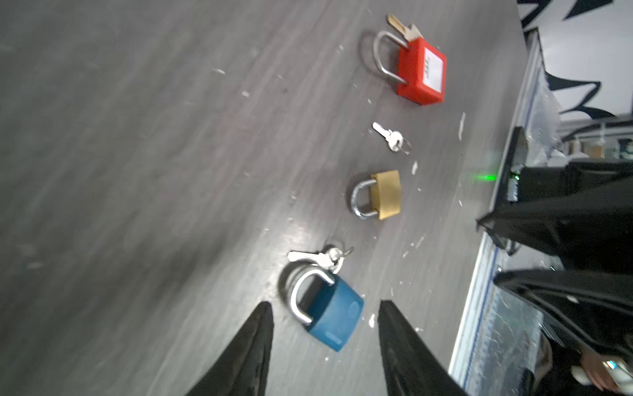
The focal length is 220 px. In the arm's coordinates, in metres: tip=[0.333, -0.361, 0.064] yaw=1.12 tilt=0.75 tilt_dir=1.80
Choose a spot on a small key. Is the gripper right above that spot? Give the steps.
Small key: pixel (409, 32)
Spot straight below the gripper: (274, 278)
Gap right in the picture ≈ 0.126 m
Gap up in the picture ≈ 0.180 m
Picture right, in the arm's axes = (cos(yaw), sin(yaw)) = (cos(1.12), sin(1.12)) = (0.436, 0.900)
Picture up, in the arm's axes = (-sin(yaw), cos(yaw)) = (-0.900, 0.436)
Move = gap right * picture right + gap up * picture up = 0.126 * (0.436, 0.900) + 0.180 * (-0.900, 0.436) = (-0.107, 0.192) m
New position = tip + move = (0.333, -0.361) + (-0.107, 0.192) = (0.226, -0.169) m
Distance to move = sqrt((-0.107)^2 + 0.192^2) = 0.220 m
Lined up (within 0.02 m)? 0.220 >= 0.02, so no
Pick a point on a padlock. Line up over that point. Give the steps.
Padlock: pixel (420, 77)
Spot straight below the gripper: (274, 278)
Gap right in the picture ≈ 0.117 m
Gap up in the picture ≈ 0.133 m
Picture right, in the arm's axes = (cos(yaw), sin(yaw)) = (cos(1.12), sin(1.12)) = (0.436, 0.900)
Picture up, in the arm's axes = (-sin(yaw), cos(yaw)) = (-0.900, 0.436)
Move = gap right * picture right + gap up * picture up = 0.117 * (0.436, 0.900) + 0.133 * (-0.900, 0.436) = (-0.069, 0.163) m
New position = tip + move = (0.333, -0.361) + (-0.069, 0.163) = (0.264, -0.198) m
Distance to move = sqrt((-0.069)^2 + 0.163^2) = 0.177 m
Lined up before the move (within 0.02 m)? 0.177 >= 0.02, so no
